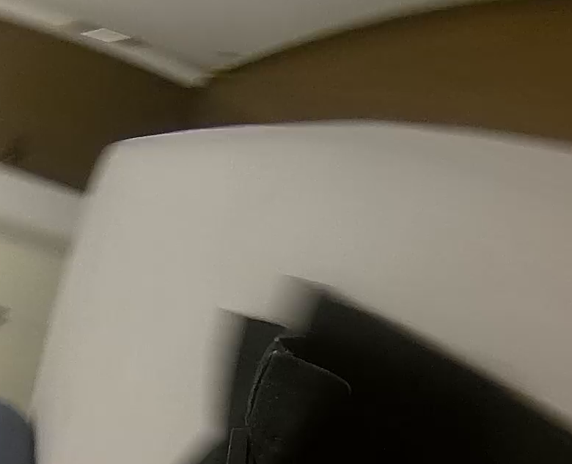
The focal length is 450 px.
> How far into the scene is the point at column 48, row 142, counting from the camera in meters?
I'd say 2.47 metres.
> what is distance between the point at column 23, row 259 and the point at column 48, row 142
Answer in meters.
It comes to 0.73 metres.
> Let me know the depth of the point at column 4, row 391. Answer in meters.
About 2.34 metres.
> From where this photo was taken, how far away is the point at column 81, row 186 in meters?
Around 2.60 metres.
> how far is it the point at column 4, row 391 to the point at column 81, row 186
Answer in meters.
My estimate is 1.38 metres.
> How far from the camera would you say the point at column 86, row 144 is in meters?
I'd estimate 2.59 metres.
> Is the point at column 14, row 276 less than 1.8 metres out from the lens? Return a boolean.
false
